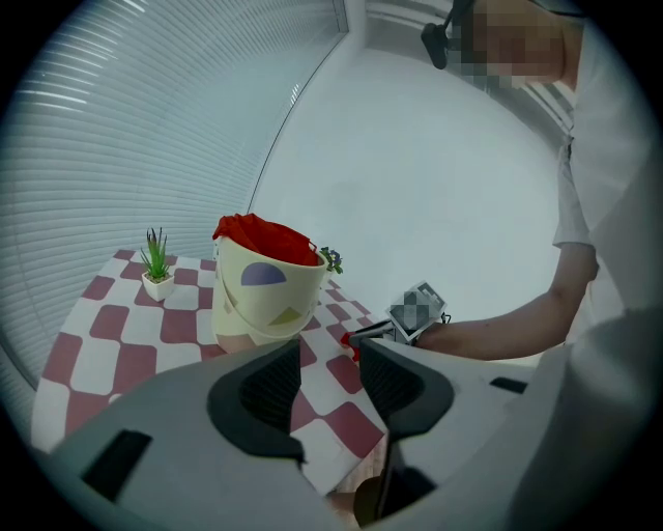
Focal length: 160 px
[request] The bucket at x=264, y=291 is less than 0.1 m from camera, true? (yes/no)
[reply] no
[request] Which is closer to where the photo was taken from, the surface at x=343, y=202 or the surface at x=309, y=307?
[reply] the surface at x=309, y=307
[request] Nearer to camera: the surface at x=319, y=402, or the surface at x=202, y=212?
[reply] the surface at x=319, y=402
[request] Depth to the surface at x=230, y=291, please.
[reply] 0.180 m
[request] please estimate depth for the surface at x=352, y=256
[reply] 0.963 m
